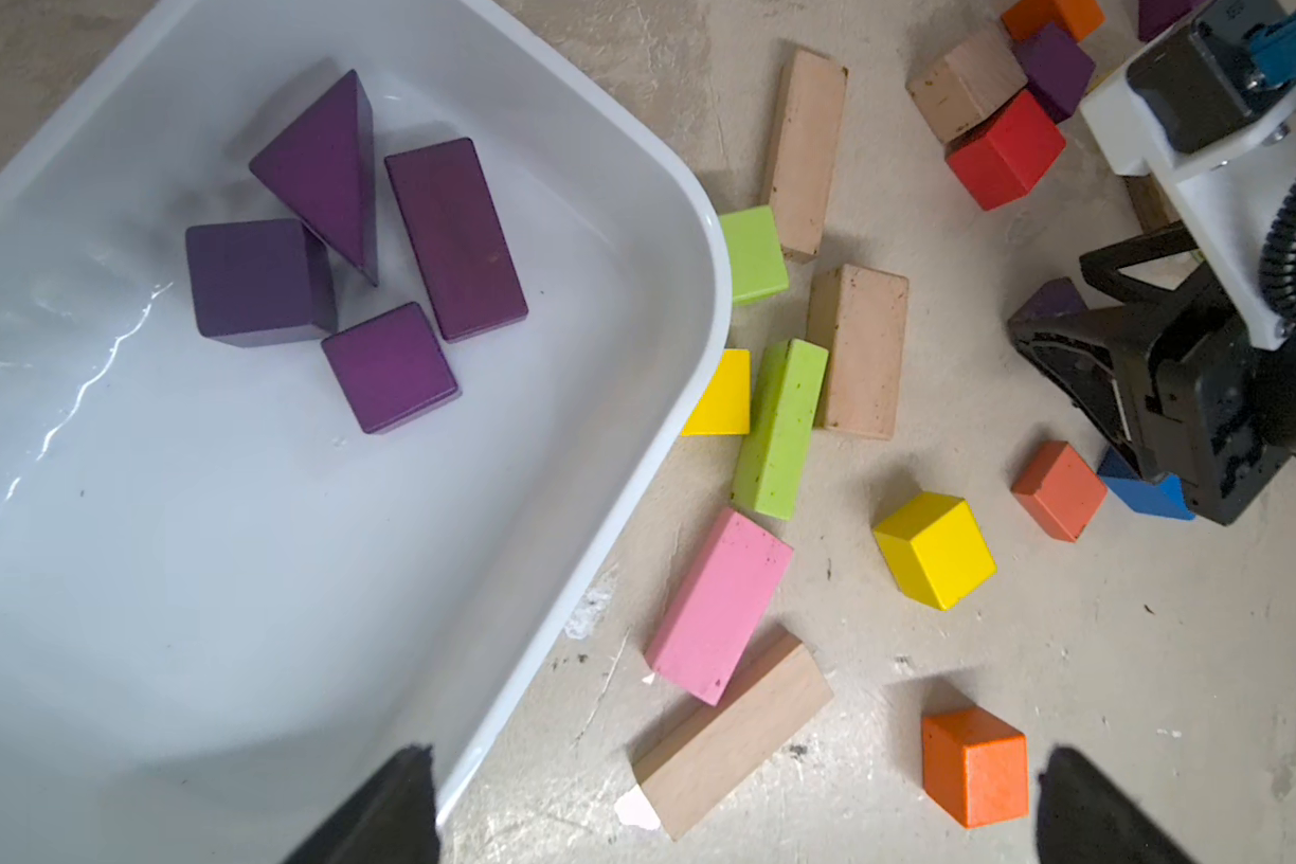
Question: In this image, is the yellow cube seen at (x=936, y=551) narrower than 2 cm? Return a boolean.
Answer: False

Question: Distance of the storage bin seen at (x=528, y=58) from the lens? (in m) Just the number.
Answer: 0.198

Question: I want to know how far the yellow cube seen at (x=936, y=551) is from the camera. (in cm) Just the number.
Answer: 26.6

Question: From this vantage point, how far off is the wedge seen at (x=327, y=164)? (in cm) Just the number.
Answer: 20.9

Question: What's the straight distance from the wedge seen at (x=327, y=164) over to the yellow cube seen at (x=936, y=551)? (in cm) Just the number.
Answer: 23.5

